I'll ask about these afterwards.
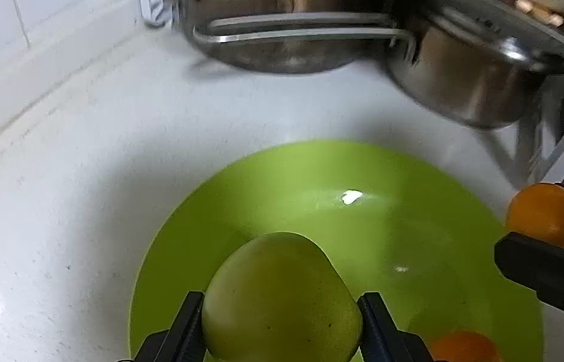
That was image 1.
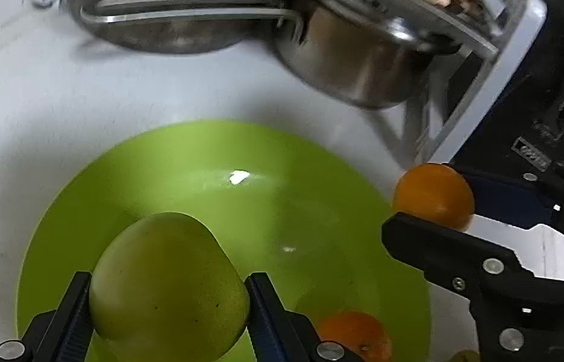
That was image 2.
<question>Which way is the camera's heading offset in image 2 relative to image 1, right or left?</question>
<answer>Right</answer>
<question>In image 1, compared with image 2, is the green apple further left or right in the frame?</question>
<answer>Right</answer>
